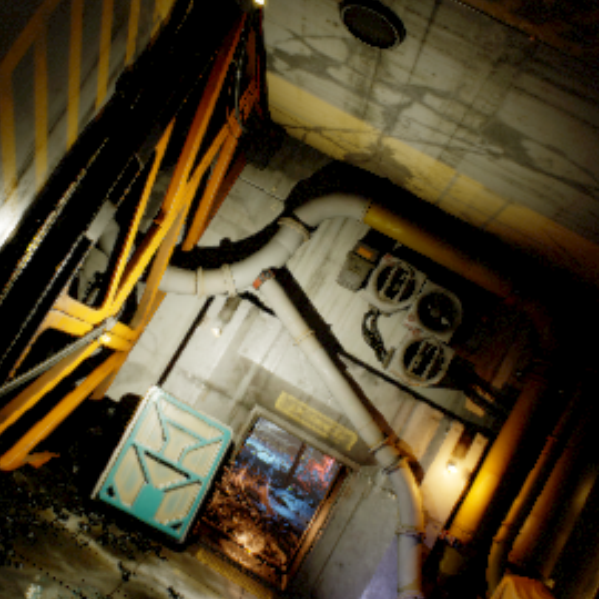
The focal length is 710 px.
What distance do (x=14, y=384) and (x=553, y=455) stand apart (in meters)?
7.89

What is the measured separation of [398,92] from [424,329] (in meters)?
4.20

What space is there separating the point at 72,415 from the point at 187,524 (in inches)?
108

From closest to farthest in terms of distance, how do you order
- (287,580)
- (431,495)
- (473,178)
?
(473,178), (431,495), (287,580)

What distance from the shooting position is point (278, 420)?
1258 centimetres

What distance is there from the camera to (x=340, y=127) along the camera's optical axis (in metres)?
11.6

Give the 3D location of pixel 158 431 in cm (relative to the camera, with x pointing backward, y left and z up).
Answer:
(-1139, 228, -210)

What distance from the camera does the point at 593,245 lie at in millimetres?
10751

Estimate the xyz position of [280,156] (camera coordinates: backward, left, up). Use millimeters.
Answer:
(-13053, 365, 2672)

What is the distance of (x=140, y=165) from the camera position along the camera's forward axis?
8037 mm

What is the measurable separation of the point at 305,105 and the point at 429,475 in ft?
20.9

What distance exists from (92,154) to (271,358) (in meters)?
6.31

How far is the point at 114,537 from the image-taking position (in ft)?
32.3

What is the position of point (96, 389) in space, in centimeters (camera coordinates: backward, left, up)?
(-1215, 352, -153)

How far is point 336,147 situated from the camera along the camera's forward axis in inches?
491

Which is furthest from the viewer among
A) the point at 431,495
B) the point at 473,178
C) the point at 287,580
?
the point at 287,580

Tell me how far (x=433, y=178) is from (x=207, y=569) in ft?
23.7

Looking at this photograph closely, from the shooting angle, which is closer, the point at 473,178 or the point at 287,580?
the point at 473,178

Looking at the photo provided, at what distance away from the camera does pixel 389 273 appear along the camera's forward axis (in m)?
12.3

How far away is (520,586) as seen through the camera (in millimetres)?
10171

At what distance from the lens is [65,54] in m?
5.38
